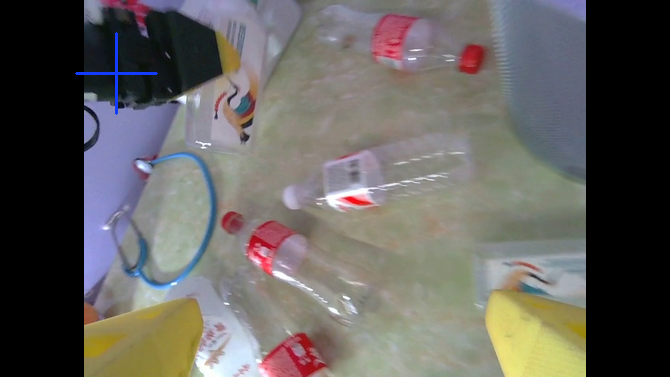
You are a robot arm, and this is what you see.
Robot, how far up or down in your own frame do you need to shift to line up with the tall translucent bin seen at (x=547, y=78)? up by 2.2 inches
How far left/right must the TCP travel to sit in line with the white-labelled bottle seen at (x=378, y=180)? right by 1.8 inches
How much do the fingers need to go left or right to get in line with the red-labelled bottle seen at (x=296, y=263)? left by 1.9 inches
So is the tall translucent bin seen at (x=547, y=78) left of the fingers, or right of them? right
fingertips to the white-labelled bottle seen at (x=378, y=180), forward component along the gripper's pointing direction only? approx. 9.8 inches
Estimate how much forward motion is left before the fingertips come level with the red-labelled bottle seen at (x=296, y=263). approx. 8.7 inches
